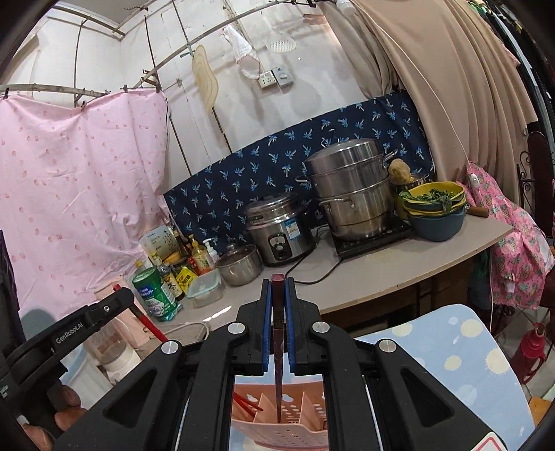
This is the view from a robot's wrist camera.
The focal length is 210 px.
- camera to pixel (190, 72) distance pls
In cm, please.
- ~96.5 cm.
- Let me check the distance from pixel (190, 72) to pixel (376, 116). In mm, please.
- ~1107 mm.
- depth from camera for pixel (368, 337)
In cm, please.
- ~40.8 cm.
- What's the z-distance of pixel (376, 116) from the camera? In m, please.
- ~0.856 m.
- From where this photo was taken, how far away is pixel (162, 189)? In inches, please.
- ~44.8 in.
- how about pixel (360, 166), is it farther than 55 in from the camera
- No.
